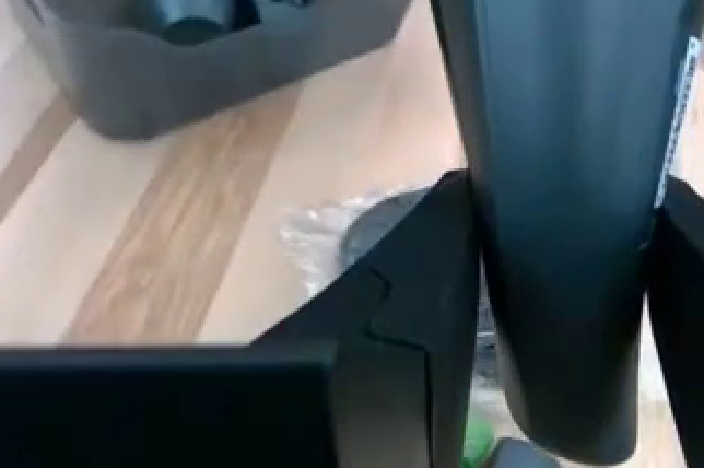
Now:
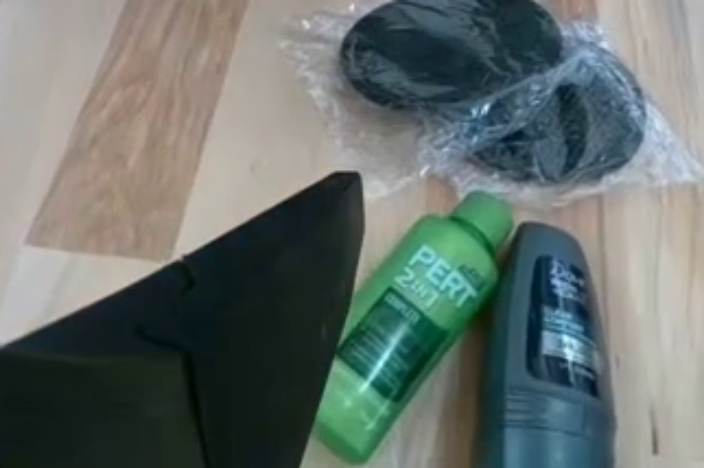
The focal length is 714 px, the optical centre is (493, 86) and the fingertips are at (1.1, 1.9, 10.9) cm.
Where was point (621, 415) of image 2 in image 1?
out of view
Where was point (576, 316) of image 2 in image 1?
out of view
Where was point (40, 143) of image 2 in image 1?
[44, 321]
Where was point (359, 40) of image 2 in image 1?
[360, 234]
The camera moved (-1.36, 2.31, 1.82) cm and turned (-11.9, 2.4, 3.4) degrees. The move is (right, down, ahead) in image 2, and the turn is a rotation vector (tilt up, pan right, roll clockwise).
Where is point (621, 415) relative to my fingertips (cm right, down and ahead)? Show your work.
In image 1: out of view, so can't triangulate
Estimated depth ≈ 26.4 cm
Right of the camera ≈ 4.8 cm
Down from the camera ≈ 12.3 cm
Offset = (right, down, depth) − fingertips = (4.8, 12.3, 26.4) − (1.1, 1.9, 10.9) = (3.7, 10.4, 15.5) cm
Is that point where the fingertips would close? no
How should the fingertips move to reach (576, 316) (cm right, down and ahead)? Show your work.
In image 1: out of view, so can't triangulate
Estimated depth ≈ 24.3 cm
Right of the camera = (x − centre x) × depth / focal length = (576 − 493) × 24.3 / 714 = 2.8 cm
Down from the camera = (y − centre y) × depth / focal length = (316 − 86) × 24.3 / 714 = 7.8 cm
Offset = (right, down, depth) − fingertips = (2.8, 7.8, 24.3) − (1.1, 1.9, 10.9) = (1.7, 5.9, 13.4) cm
Is that point where the fingertips would close? no
